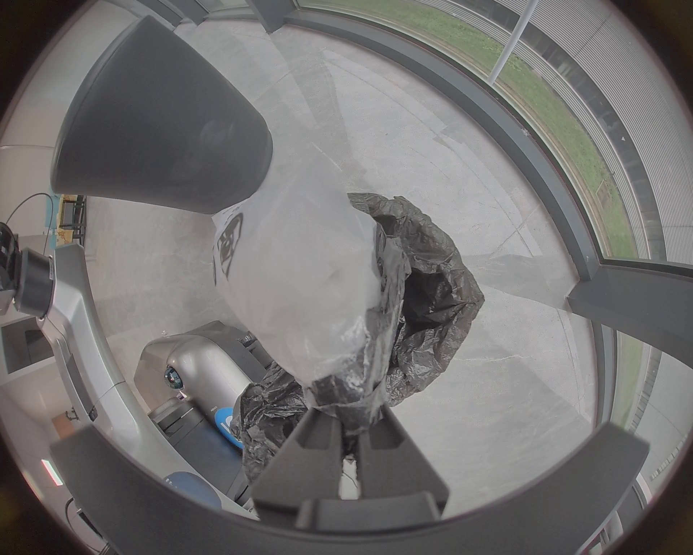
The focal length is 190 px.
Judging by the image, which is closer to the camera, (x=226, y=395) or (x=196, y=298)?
(x=226, y=395)

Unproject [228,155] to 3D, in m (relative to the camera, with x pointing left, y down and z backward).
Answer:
(0.221, -0.232, -0.282)

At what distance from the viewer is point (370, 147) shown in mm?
373

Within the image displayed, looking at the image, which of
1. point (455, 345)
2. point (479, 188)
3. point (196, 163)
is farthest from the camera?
point (479, 188)

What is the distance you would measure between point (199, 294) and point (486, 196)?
0.853 metres

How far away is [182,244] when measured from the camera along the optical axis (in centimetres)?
51.9

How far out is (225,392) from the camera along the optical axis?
0.246m

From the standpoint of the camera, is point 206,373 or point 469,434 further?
point 469,434

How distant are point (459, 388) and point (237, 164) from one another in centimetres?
75.0

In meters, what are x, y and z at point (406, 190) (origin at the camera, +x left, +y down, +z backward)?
(-0.133, -0.189, -0.372)

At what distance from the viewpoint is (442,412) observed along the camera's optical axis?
42.8cm

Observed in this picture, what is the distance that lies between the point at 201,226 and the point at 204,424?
1.763 ft

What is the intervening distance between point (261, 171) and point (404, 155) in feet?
1.103

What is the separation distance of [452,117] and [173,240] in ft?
3.058

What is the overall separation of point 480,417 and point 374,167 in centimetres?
74.5

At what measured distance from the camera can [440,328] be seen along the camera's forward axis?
17.7 centimetres

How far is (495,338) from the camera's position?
37.6cm

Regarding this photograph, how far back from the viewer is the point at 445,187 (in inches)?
13.97

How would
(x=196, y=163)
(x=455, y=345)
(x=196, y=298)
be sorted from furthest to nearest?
(x=196, y=298) → (x=196, y=163) → (x=455, y=345)

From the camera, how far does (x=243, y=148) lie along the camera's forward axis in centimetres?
29.9

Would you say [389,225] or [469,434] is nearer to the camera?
[389,225]

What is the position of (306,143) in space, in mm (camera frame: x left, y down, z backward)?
(95, -332, -397)

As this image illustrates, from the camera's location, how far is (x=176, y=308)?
1.830 feet
